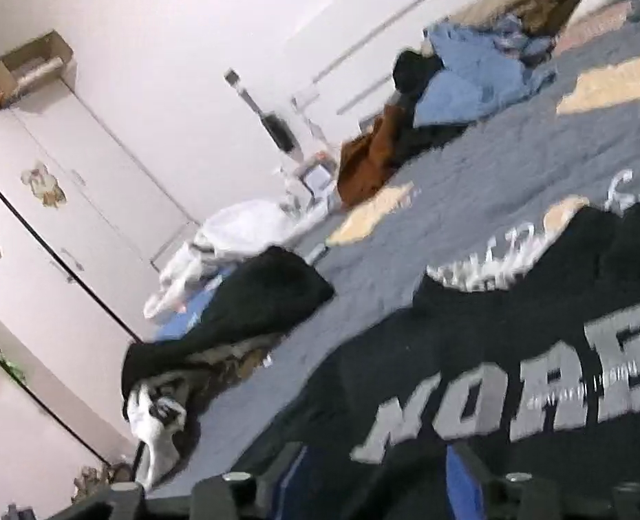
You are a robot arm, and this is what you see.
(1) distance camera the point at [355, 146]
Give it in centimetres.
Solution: 126.3 cm.
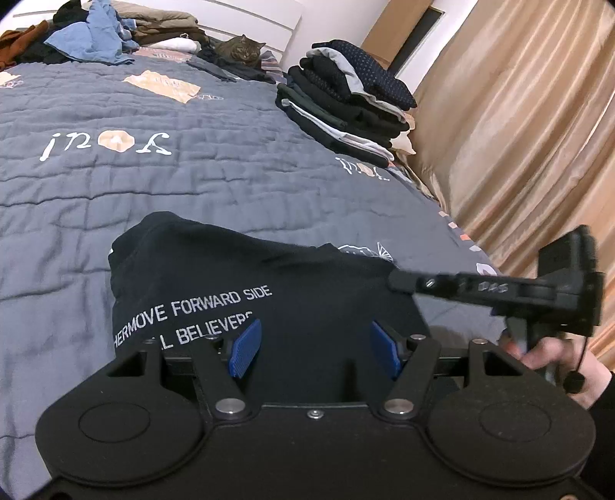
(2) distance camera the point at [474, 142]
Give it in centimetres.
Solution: 122.4 cm.
